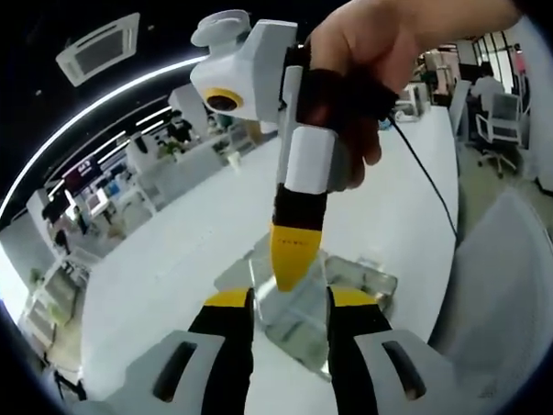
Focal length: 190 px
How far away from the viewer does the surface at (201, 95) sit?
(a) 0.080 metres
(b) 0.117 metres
(b)
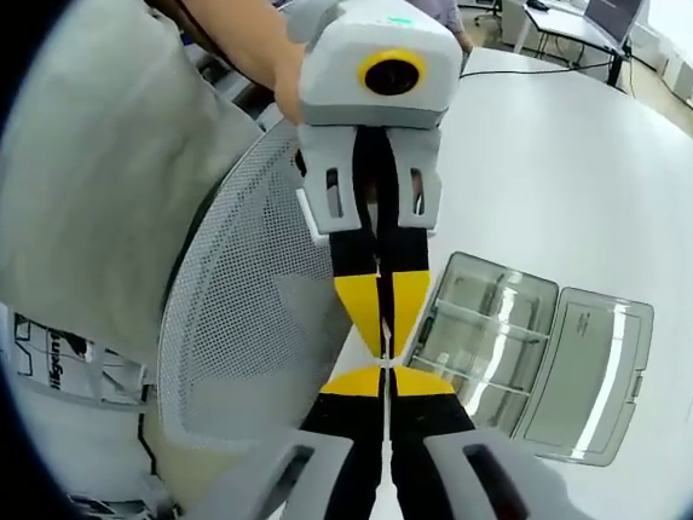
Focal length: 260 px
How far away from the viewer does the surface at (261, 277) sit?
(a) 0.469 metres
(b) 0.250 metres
(b)
